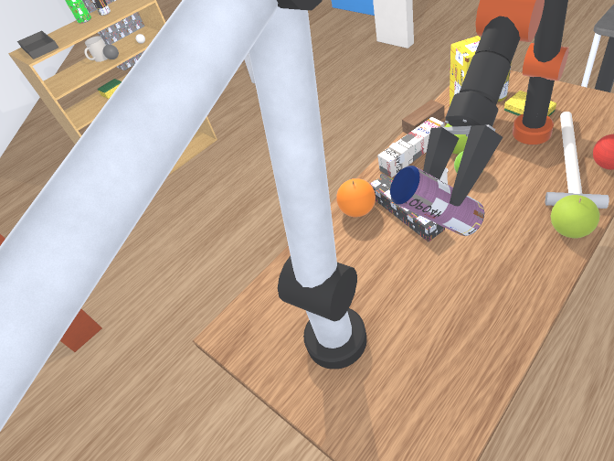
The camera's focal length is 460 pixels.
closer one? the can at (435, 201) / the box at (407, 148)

can

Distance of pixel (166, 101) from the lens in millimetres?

337

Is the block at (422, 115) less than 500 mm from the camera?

nope

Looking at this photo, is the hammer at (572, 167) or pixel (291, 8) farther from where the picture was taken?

hammer at (572, 167)

